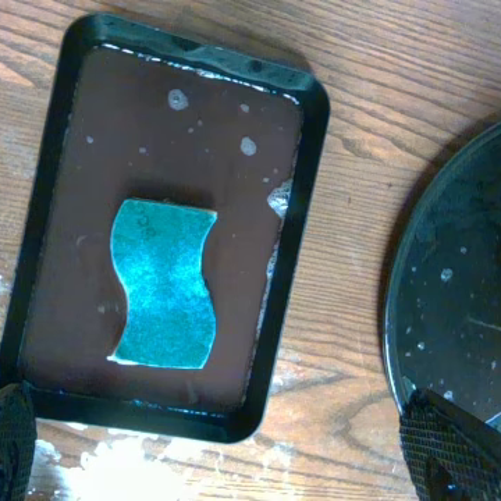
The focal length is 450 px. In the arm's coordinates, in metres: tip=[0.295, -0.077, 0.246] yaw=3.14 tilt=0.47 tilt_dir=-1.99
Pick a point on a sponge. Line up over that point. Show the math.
Sponge: at (167, 285)
Where the gripper would land: (151, 286)
Gap right in the picture: about 0.012 m
Gap up in the picture: about 0.000 m
Picture right, in the arm's axes = (cos(yaw), sin(yaw)) = (cos(3.14), sin(3.14)) = (-1.000, 0.002)
Picture up, in the arm's axes = (-sin(yaw), cos(yaw)) = (-0.002, -1.000)
Move = gap right * picture right + gap up * picture up = 0.012 * (-1.000, 0.002) + 0.000 * (-0.002, -1.000) = (-0.012, 0.000) m
Target = tip + move = (0.295, -0.077) + (-0.012, 0.000) = (0.283, -0.077) m
Distance to move = sqrt((-0.012)^2 + 0.000^2) = 0.012 m
Lined up before moving (within 0.02 m)? 0.012 < 0.02, so yes
